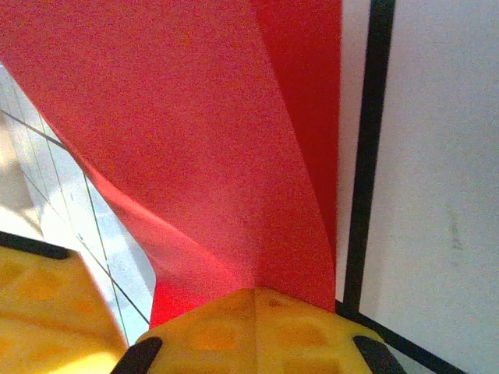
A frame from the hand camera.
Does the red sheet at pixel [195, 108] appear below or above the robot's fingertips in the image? above
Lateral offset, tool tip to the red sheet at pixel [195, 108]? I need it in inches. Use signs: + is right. -0.6
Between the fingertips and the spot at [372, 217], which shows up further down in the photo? the fingertips
